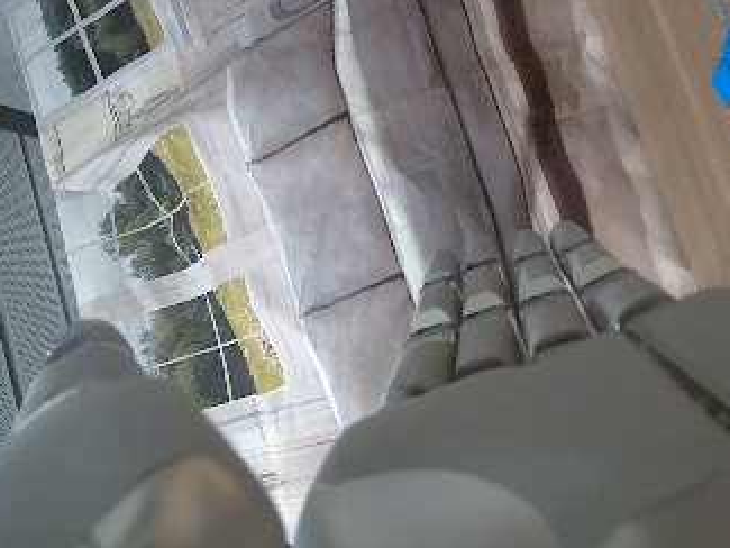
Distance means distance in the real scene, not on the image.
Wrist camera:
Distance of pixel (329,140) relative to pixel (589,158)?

Around 30.6 centimetres, point to point.

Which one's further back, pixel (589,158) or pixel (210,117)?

That's pixel (210,117).

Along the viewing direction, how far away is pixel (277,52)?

Depth: 62.9 centimetres.

